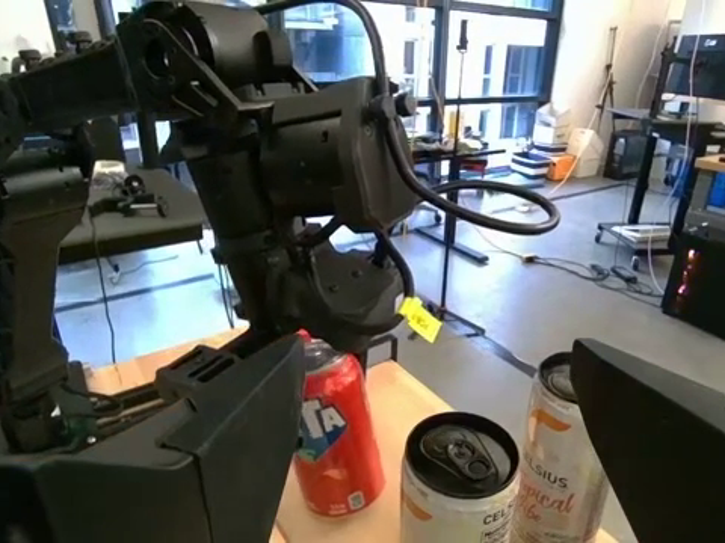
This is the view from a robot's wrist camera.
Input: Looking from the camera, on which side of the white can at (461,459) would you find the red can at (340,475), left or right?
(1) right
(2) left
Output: 2
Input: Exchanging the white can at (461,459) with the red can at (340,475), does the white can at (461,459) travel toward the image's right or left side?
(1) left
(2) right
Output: 1
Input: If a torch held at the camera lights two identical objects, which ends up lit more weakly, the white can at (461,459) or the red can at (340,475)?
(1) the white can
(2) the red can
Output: 2
